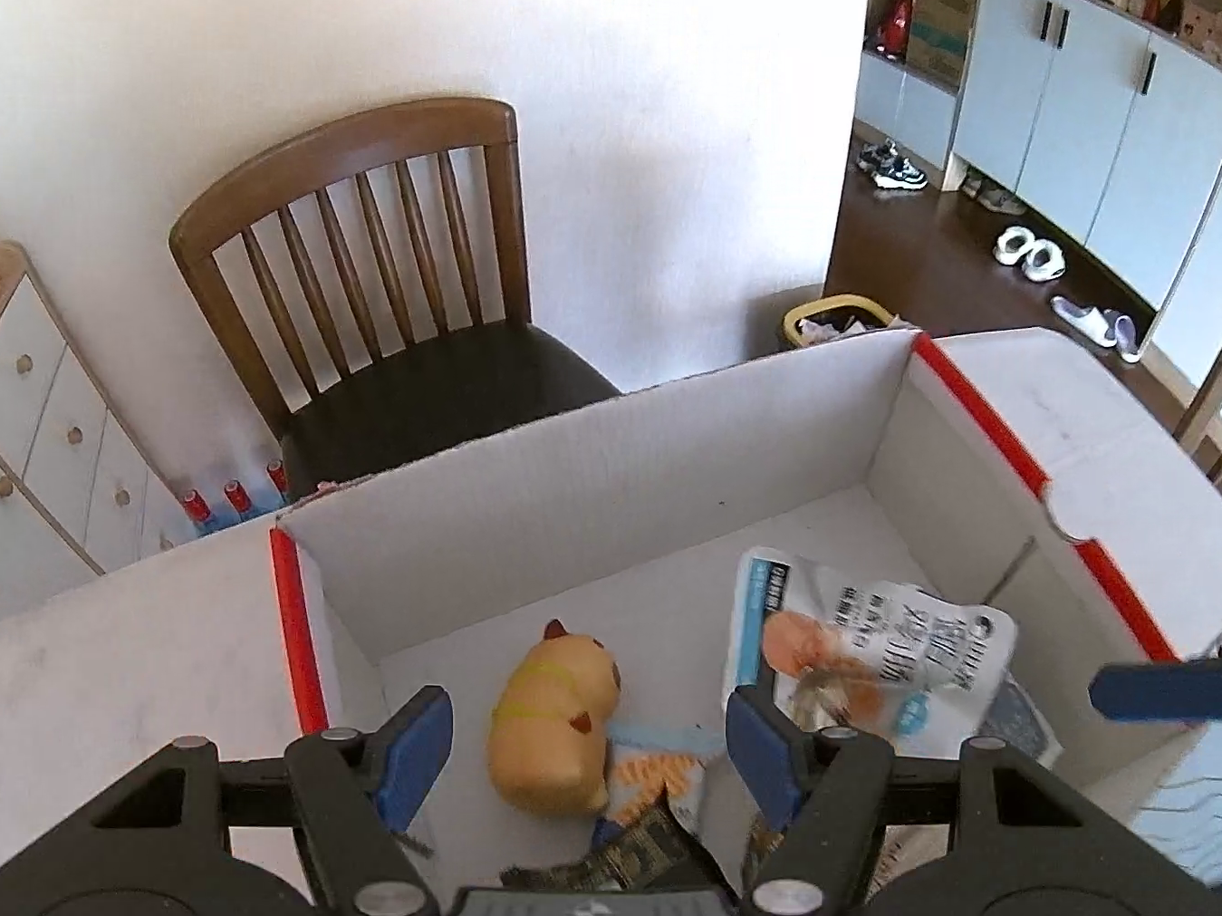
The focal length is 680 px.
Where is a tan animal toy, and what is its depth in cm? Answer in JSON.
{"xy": [559, 700], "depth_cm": 24.4}
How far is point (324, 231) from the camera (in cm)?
76.7
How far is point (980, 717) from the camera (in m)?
0.218
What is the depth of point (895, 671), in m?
0.233
